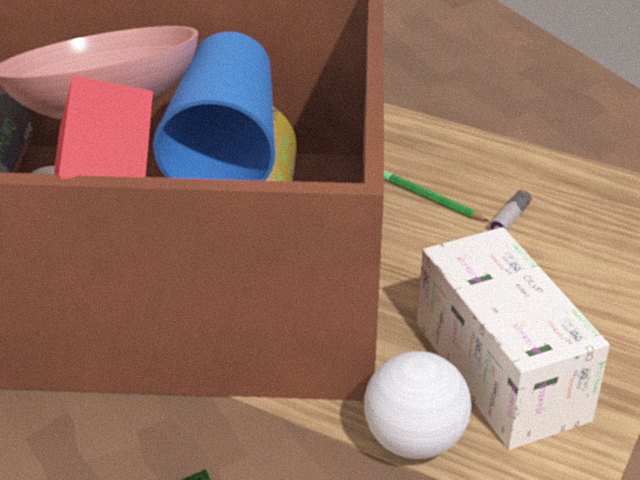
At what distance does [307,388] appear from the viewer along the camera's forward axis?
76.4 centimetres

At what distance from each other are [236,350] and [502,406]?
174 mm

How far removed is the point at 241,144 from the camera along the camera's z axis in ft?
2.747

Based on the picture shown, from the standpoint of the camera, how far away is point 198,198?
2.203 feet

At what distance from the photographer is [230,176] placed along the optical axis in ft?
2.677

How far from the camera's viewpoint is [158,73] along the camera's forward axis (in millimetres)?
789

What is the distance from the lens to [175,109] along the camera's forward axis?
75.8 cm

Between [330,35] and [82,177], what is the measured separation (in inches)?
12.43

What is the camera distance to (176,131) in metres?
0.816

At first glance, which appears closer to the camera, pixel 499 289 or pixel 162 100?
pixel 499 289

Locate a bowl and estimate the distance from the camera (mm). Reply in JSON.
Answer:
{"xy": [96, 55], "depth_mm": 897}

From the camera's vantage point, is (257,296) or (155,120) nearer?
(257,296)

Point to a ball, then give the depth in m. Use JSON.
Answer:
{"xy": [417, 405], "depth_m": 0.688}

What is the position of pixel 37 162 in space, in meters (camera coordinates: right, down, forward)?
(-0.242, -0.066, 0.984)

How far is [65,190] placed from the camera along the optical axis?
67.2 cm

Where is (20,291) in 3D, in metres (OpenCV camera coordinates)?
(-0.188, 0.032, 0.722)

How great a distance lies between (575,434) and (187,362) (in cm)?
25.7

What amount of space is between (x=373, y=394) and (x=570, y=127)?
1.428 feet
